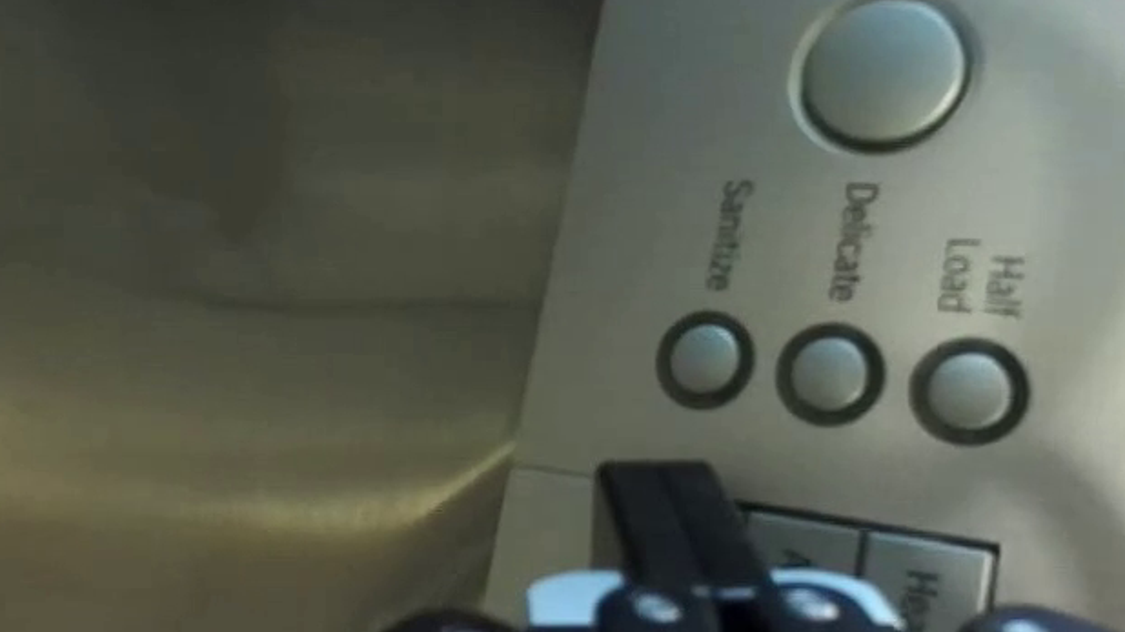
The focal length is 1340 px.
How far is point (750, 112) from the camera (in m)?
0.186
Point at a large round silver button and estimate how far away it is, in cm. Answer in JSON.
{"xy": [883, 71], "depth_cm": 17.9}
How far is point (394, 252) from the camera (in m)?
0.238
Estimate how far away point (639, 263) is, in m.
0.190
